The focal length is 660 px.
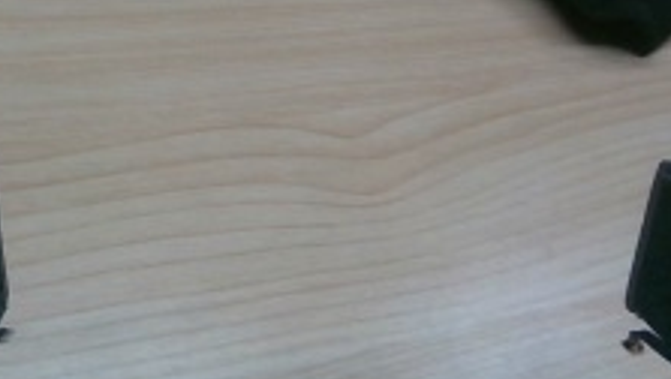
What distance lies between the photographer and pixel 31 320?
148 mm

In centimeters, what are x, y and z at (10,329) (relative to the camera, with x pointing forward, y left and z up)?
(14.5, 7.5, -3.3)

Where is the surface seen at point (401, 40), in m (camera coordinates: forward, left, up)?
(0.258, -0.025, 0.058)

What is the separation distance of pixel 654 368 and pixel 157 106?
15.6cm

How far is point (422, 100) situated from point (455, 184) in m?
0.041

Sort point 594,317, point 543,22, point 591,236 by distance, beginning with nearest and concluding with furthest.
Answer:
1. point 594,317
2. point 591,236
3. point 543,22

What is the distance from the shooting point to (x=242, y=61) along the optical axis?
0.765 feet

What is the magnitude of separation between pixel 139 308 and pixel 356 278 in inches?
2.17

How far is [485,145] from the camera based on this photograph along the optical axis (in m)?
0.217

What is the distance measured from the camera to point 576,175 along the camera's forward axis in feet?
0.698

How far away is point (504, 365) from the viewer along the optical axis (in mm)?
159

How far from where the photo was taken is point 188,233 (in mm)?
174

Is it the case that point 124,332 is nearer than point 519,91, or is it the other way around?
point 124,332

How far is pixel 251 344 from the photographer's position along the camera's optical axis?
15.3cm

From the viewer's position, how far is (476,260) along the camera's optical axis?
182mm

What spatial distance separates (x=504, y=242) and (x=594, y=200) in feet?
0.121

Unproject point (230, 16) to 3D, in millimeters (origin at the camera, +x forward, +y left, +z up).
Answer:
(255, 42, 69)

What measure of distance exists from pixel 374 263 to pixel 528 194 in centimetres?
5.7

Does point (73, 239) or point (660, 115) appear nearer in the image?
point (73, 239)

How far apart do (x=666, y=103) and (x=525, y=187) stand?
81 mm

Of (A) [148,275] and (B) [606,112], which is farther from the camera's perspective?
(B) [606,112]

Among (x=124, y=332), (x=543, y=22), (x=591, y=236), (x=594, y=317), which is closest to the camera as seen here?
(x=124, y=332)

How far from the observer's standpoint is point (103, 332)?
0.149 m
